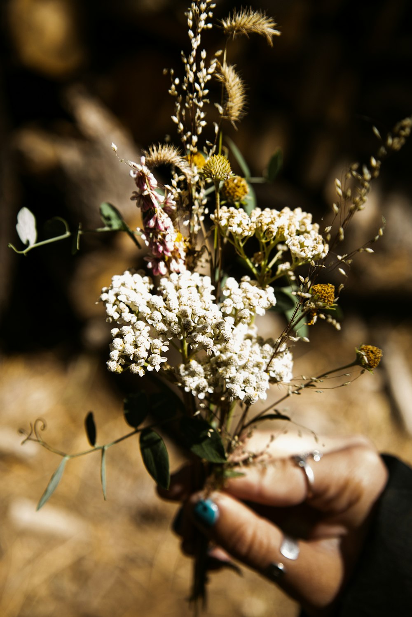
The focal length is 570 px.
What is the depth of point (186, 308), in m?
0.219
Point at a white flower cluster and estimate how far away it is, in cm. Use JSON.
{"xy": [196, 333], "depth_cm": 22.0}
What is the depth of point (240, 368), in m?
0.229
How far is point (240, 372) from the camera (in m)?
0.225
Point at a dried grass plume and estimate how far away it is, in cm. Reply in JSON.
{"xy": [232, 93], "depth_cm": 22.3}
